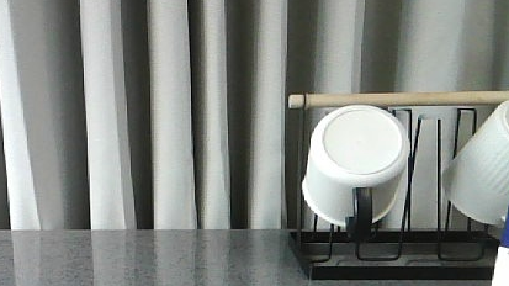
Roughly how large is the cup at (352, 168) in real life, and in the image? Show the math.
True size ≈ 11.7 cm
Endpoints: (336, 224), (372, 106)
Apparent size = sqrt((372 - 336)^2 + (224 - 106)^2) = 123 px
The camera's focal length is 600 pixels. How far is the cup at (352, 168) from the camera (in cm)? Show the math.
Distance = focal length * true size / apparent size = 600 * 11.7 / 123 = 57.1 cm
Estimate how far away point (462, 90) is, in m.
0.736
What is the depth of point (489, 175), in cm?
56.3
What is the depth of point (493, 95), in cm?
60.9
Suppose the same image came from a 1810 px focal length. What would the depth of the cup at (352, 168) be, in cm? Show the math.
Distance = focal length * true size / apparent size = 1810 * 11.7 / 123 = 172.2 cm
